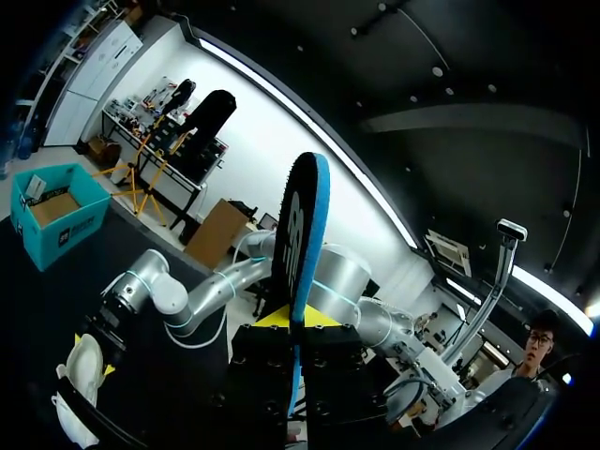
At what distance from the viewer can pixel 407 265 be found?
4.376 meters

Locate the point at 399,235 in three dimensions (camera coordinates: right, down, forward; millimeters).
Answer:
(2398, 140, 4246)

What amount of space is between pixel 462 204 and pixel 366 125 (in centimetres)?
211.2

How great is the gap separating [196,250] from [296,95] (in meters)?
2.602

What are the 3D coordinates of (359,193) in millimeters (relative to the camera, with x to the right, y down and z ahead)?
(1189, -703, 3673)

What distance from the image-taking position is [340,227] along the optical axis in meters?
3.727

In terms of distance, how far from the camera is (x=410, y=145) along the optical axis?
2.617 meters

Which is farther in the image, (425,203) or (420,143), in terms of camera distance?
(425,203)

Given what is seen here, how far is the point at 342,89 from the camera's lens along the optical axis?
8.391ft

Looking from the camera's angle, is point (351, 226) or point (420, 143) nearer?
point (420, 143)

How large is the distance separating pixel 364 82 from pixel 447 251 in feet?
10.478

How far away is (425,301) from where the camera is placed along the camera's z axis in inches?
181.25

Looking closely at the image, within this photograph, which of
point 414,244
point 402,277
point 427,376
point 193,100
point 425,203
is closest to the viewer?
point 427,376

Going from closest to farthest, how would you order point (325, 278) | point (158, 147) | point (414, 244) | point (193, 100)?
point (325, 278), point (158, 147), point (193, 100), point (414, 244)

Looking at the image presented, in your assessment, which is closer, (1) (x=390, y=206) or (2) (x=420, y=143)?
(2) (x=420, y=143)

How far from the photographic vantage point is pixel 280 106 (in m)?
2.826

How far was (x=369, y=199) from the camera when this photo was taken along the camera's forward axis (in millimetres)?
3769

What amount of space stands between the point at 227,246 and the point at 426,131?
305.2cm

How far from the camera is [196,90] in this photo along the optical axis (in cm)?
232.0

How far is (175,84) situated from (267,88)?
5.331 ft

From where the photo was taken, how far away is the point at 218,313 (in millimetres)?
757

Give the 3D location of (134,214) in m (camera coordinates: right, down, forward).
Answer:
(-2.087, -0.199, 1.884)

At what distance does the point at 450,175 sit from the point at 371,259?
248.3cm
